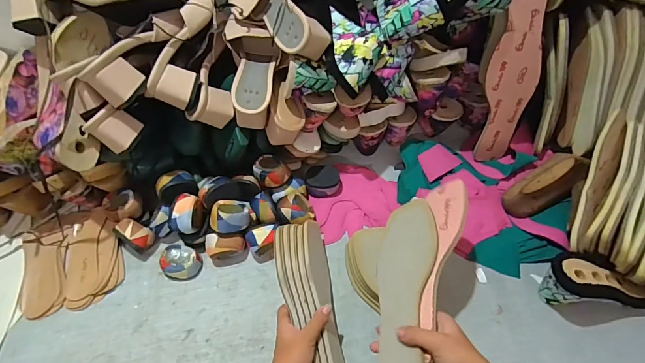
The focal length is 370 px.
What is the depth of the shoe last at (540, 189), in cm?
62.6
